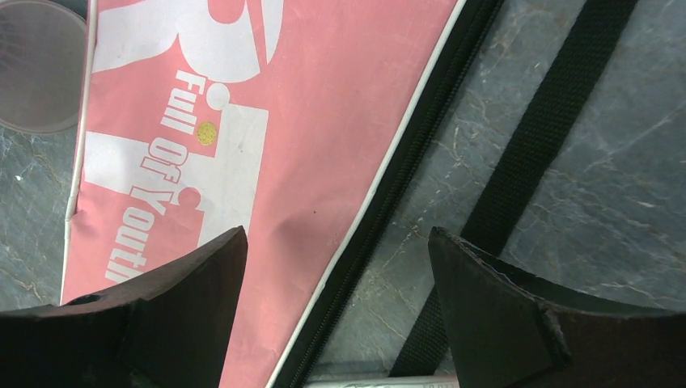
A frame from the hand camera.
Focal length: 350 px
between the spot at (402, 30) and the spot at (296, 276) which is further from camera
the spot at (296, 276)

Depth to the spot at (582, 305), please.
6.8cm

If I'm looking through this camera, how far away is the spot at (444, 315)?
13.1cm

